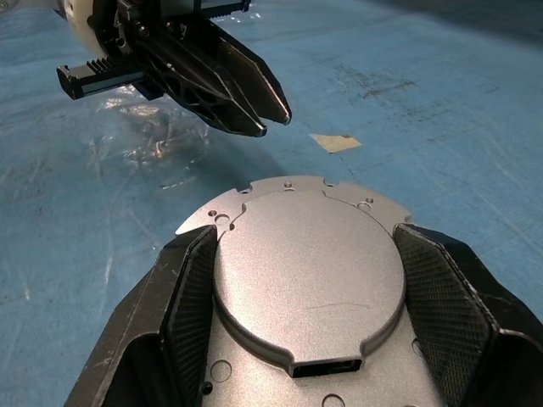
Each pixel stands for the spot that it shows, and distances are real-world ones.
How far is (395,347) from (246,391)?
0.037m

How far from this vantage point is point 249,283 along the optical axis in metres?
0.087

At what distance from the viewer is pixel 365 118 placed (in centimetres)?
25.4

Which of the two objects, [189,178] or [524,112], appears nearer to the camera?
[189,178]

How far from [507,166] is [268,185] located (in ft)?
0.551

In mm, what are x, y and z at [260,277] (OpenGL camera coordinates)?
(-2, -19, -89)

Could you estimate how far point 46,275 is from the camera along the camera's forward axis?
0.150 metres

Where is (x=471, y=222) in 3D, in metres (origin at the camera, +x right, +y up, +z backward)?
(0.102, -0.008, -0.168)

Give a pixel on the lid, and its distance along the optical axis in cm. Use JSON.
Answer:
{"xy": [310, 271], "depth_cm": 8.9}

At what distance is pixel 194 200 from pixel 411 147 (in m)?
0.145

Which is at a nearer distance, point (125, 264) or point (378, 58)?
point (125, 264)

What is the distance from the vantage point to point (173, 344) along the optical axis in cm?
6.3

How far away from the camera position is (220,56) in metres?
0.159

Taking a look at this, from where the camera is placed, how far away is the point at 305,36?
1.376 feet

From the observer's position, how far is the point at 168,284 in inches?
2.77

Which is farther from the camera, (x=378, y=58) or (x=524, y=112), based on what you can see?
(x=378, y=58)

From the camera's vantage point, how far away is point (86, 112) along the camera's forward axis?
0.904 ft

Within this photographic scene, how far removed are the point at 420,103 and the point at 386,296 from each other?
0.232m
